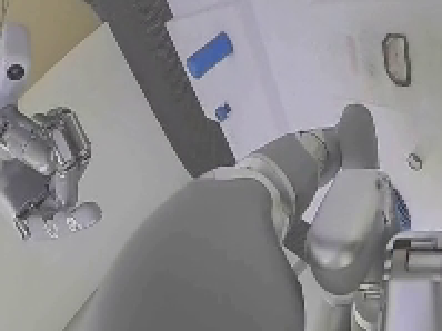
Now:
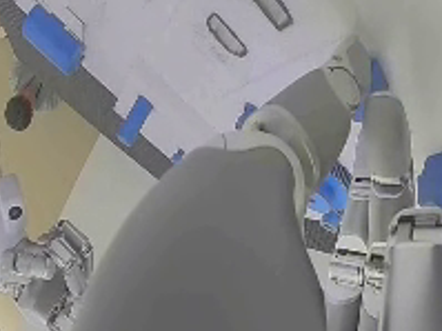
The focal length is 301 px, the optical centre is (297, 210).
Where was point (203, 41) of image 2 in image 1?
[364, 44]
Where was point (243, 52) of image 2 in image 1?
[402, 82]
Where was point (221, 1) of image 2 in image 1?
[421, 35]
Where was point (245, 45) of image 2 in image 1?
[410, 80]
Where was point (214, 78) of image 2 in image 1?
[341, 77]
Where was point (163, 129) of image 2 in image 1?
[222, 78]
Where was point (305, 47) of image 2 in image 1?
out of view
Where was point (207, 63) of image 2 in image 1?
[348, 62]
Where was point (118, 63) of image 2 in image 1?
out of view
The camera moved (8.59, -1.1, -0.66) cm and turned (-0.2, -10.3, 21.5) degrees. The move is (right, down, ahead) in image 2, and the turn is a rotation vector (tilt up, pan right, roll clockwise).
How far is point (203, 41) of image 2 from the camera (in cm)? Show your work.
Same point in image 1: (364, 44)
Lens distortion: too large to triangulate
Depth by eye ≈ 15.3 cm
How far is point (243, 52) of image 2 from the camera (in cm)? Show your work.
Same point in image 1: (402, 82)
Lens distortion: too large to triangulate
Depth by eye ≈ 14.6 cm
